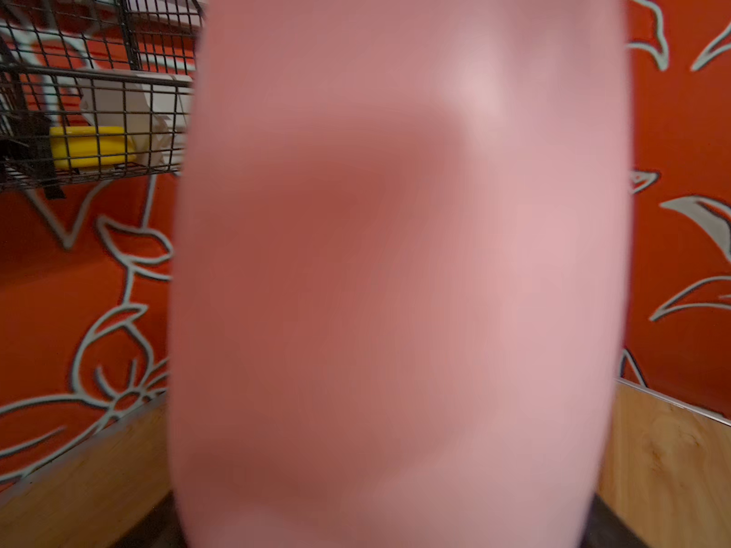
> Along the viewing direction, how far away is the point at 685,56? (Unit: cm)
32.4
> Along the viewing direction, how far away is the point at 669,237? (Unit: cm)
38.4
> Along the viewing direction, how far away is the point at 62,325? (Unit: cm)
32.6
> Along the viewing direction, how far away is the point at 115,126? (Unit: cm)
19.4
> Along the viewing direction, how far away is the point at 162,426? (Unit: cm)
35.9
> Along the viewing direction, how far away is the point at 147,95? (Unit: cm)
18.9
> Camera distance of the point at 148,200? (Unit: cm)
35.3
